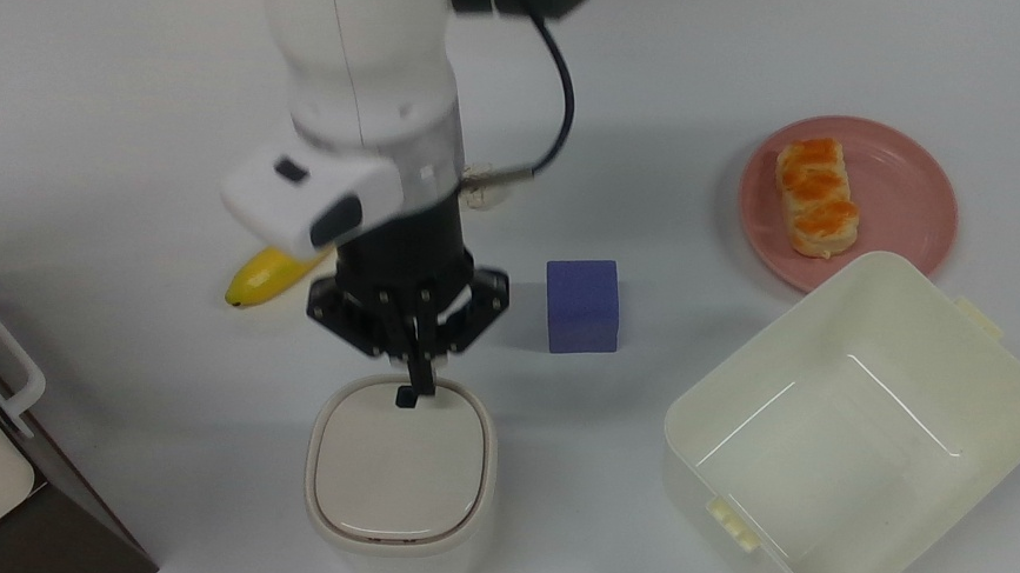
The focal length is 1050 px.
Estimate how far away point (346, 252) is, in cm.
59.3
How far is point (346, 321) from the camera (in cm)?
65.4
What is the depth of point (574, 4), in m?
0.568
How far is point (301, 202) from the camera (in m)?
0.520
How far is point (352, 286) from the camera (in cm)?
63.3
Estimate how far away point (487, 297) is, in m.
0.651
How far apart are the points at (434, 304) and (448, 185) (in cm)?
9.5
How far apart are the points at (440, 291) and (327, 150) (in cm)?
13.6
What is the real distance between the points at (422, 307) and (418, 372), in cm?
7.4
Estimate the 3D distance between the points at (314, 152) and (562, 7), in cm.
15.6
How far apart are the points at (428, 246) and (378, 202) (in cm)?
5.5
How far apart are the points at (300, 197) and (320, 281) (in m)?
0.141
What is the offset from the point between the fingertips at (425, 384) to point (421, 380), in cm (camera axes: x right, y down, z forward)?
-0.1, -0.3, -1.0
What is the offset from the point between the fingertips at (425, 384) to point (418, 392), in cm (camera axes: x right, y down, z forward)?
-0.3, 0.5, -1.1
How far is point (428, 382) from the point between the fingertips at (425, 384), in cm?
1.8
